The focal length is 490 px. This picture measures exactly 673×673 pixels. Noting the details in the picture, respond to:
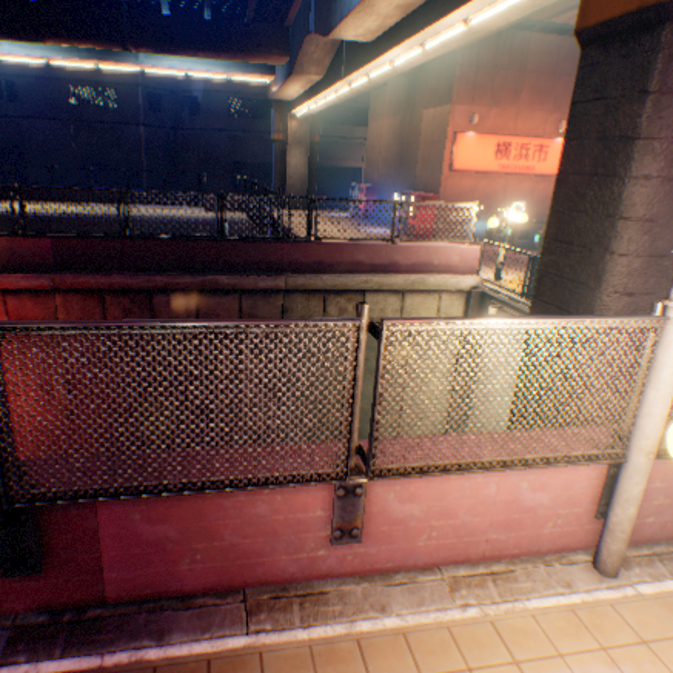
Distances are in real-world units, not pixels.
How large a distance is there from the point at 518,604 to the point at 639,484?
1332mm

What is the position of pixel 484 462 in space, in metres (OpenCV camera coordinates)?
(1.07, 0.93, 3.71)

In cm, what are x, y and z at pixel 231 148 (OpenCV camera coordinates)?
(-934, -1655, 4265)

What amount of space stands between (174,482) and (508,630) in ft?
8.76

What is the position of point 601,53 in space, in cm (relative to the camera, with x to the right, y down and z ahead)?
(290, -314, 559)

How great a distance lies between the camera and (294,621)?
3.60 m

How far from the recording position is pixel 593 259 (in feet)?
18.9

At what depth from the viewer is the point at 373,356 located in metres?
15.4

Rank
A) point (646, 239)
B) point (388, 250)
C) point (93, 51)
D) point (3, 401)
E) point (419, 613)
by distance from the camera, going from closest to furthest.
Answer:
point (3, 401), point (419, 613), point (646, 239), point (388, 250), point (93, 51)

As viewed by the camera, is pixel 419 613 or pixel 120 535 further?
pixel 419 613

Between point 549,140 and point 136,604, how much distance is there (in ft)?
81.2

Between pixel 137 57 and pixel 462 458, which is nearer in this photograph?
pixel 462 458

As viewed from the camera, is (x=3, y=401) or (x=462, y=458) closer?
(x=3, y=401)

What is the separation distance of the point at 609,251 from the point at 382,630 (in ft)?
14.7

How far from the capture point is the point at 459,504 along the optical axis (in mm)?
4033

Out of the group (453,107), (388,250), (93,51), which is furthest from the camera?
(93,51)

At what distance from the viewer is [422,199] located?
2272 centimetres

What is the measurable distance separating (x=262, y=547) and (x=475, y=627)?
167 cm

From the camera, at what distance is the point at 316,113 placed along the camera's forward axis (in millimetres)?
30683

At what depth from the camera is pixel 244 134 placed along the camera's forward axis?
42.3 metres

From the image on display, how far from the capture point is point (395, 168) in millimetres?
27841

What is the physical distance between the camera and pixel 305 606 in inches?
146

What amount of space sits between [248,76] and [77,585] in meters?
29.2
